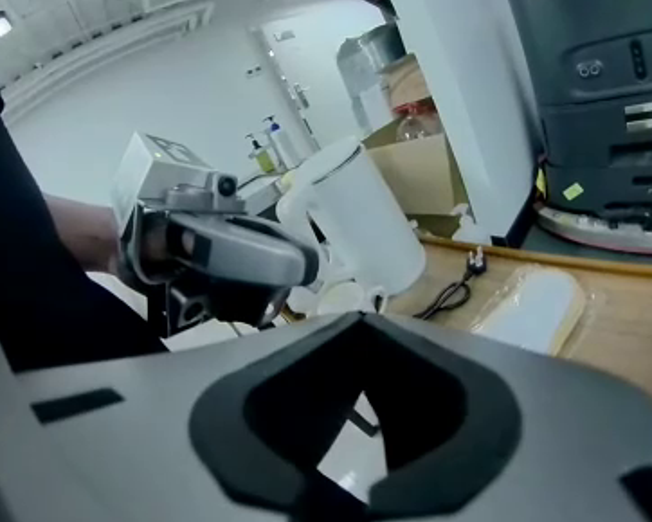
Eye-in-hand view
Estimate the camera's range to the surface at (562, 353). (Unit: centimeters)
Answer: 24.0 centimeters from the camera.
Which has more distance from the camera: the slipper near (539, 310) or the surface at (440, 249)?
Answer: The surface at (440, 249) sits farther back.
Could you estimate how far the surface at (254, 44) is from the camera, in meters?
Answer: Around 2.575 meters.
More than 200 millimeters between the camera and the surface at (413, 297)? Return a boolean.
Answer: true
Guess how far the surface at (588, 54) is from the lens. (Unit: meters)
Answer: That's 0.310 meters.
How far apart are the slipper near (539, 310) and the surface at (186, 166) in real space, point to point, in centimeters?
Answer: Around 39.1 centimeters.
